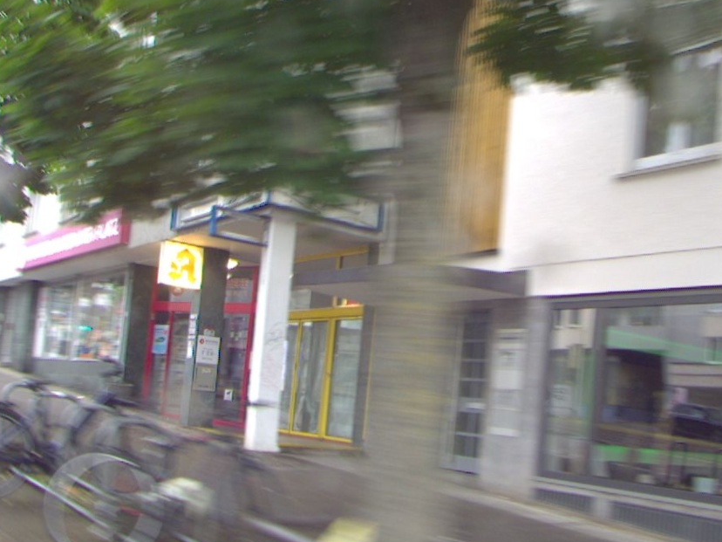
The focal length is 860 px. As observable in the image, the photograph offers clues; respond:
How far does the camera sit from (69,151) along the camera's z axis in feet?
21.5

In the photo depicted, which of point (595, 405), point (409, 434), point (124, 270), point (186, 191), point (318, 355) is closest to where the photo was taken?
point (409, 434)

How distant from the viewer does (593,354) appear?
11.7 meters

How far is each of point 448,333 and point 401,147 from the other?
93 cm

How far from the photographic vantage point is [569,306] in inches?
407

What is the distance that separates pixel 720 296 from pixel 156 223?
18.4 feet

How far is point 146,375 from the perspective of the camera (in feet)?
60.7

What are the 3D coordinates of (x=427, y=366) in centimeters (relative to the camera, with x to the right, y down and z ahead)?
(33, 46, 422)

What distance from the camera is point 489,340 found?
1183 cm

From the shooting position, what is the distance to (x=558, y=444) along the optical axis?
10480mm

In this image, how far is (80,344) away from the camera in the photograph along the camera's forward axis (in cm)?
2127

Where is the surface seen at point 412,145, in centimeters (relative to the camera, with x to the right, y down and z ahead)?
(26, -60, 438)

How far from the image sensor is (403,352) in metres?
4.24

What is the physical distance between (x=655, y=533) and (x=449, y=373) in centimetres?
566

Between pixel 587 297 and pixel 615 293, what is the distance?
0.42 metres

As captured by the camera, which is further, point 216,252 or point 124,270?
point 124,270

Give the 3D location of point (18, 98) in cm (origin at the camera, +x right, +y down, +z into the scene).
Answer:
(-245, -118, 641)

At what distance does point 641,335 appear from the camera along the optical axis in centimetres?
1197

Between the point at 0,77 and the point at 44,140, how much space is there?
0.55 meters

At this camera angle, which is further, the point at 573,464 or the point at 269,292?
the point at 269,292

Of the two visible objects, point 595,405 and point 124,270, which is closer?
point 595,405

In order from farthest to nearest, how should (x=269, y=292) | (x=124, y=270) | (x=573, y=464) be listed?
(x=124, y=270) → (x=269, y=292) → (x=573, y=464)

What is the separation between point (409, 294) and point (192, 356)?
11900 mm
